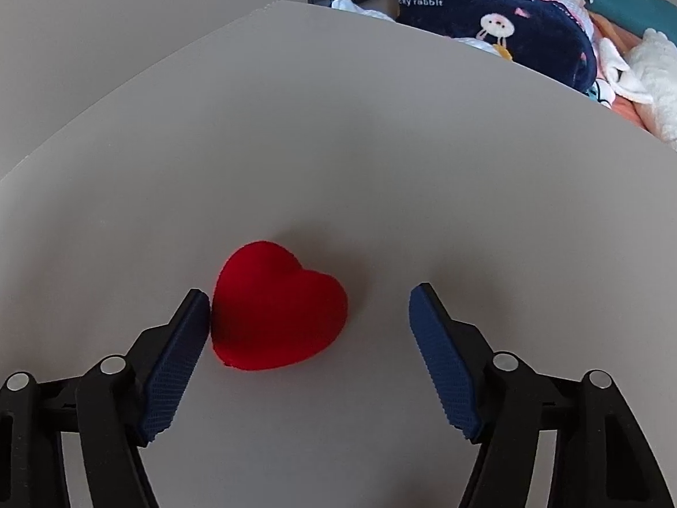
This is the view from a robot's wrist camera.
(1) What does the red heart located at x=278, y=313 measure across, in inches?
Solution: 1.7 in
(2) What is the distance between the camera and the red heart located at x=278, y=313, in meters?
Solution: 0.111 m
